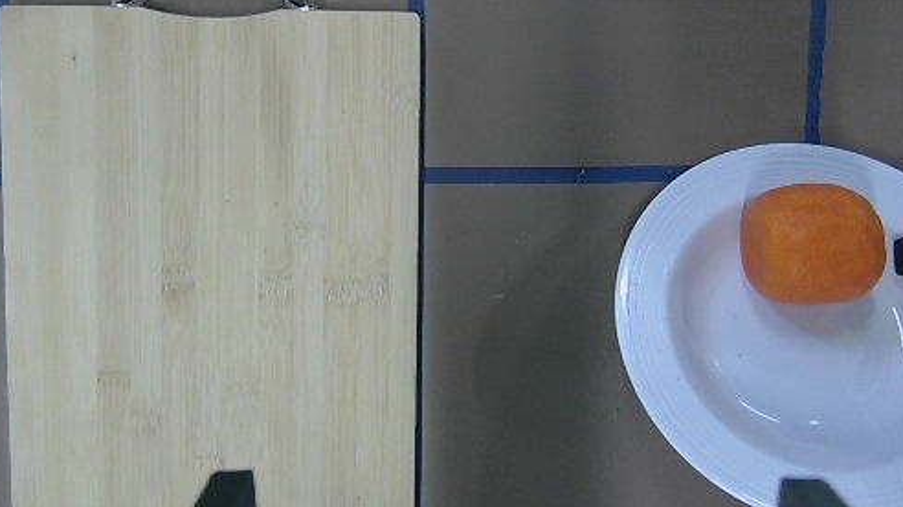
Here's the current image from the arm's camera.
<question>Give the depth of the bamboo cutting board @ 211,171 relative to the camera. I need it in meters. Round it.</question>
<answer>Its depth is about 0.51 m.</answer>
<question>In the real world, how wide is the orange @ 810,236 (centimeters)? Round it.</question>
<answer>8 cm, roughly.</answer>
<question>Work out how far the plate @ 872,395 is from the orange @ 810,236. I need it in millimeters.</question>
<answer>Roughly 130 mm in a straight line.</answer>
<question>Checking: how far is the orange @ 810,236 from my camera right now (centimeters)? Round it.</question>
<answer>Somewhere near 48 cm.</answer>
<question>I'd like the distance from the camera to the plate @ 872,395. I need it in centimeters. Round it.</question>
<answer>About 53 cm.</answer>
